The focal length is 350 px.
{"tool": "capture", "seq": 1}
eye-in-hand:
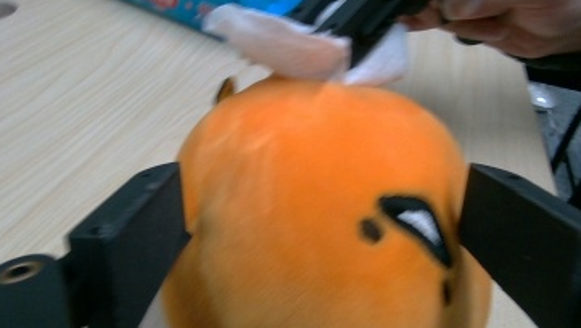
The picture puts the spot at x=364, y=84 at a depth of 13.7 cm.
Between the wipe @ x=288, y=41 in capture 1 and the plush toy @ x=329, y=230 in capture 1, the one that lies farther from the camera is the wipe.
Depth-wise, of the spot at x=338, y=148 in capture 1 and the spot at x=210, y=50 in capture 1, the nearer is the spot at x=338, y=148 in capture 1.
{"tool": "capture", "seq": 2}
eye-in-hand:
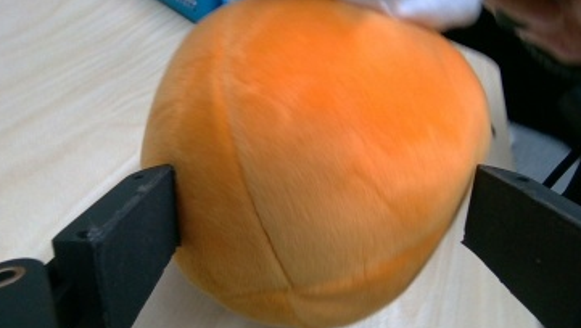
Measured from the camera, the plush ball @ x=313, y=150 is 8.3 cm away.
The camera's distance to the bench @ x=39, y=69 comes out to 20.7 cm.
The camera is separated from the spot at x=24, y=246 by 14.0 cm.
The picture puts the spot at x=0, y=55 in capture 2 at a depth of 20.7 cm.
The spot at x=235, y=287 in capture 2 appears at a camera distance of 8.5 cm.
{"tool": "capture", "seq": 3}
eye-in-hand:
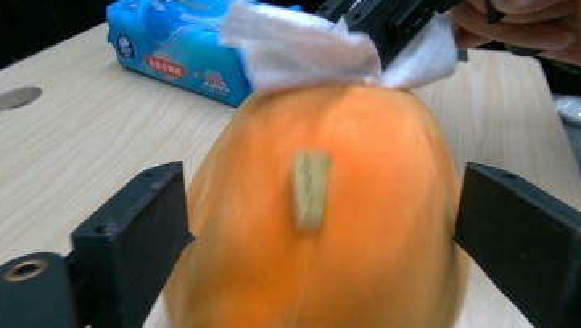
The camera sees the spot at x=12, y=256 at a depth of 21.0 cm.
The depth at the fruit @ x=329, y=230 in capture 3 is 9.6 cm.
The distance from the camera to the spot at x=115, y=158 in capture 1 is 21.7 cm.
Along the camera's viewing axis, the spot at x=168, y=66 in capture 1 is 29.0 cm out.
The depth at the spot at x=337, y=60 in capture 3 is 10.8 cm.
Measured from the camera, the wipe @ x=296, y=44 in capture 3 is 10.3 cm away.
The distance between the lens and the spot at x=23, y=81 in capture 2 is 19.8 cm.
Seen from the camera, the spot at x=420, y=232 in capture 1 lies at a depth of 8.7 cm.
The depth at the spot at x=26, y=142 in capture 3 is 30.0 cm.
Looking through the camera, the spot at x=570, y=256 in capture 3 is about 6.3 cm away.
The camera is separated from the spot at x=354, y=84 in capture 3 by 11.4 cm.
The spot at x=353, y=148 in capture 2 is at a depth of 8.3 cm.
